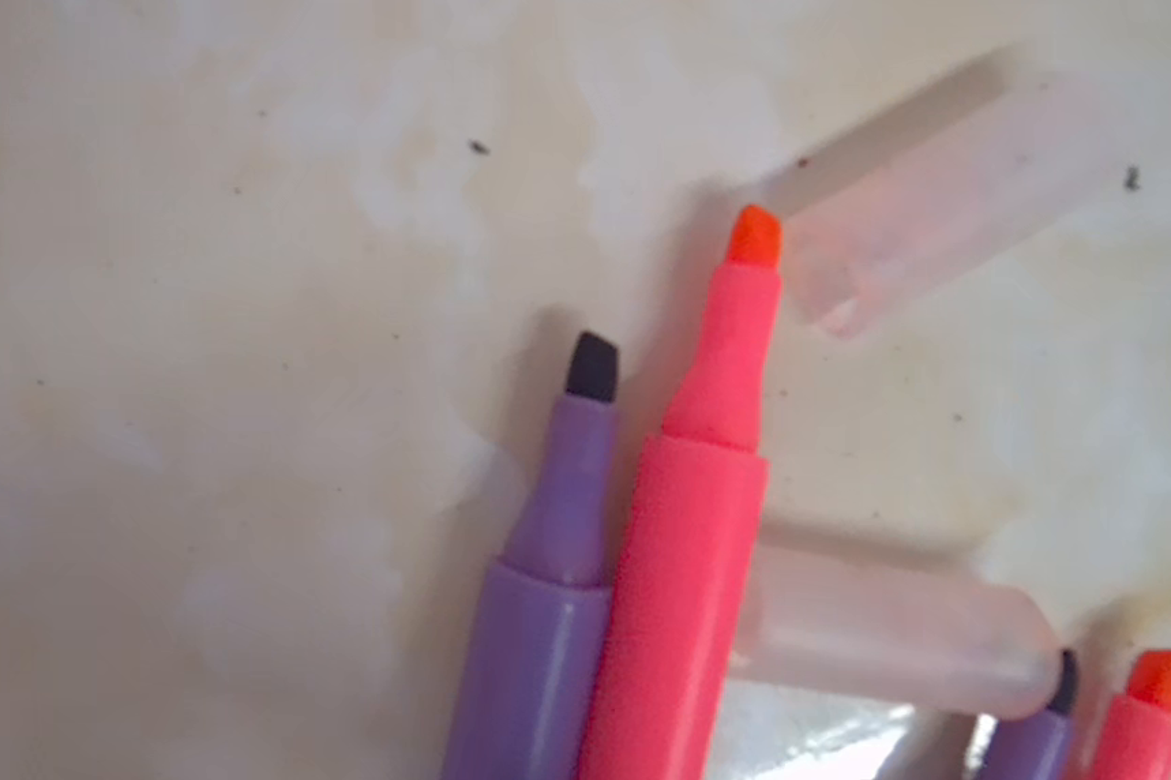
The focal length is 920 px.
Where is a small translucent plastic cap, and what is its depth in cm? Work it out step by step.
Position in the image: (848, 625)
Edge pixels: (743, 606), (1061, 658)
Apparent size = √((1061 − 743)² + (658 − 606)²) = 322 px
Actual size ≈ 3.8 cm
Distance from the camera = focal length × actual size ÷ apparent size = 920 × 3.8 ÷ 322 = 10.9 cm
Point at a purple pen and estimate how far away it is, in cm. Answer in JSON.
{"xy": [521, 711], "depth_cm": 10.5}
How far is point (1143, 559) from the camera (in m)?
0.121
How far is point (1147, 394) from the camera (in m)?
0.119
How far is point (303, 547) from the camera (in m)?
0.113
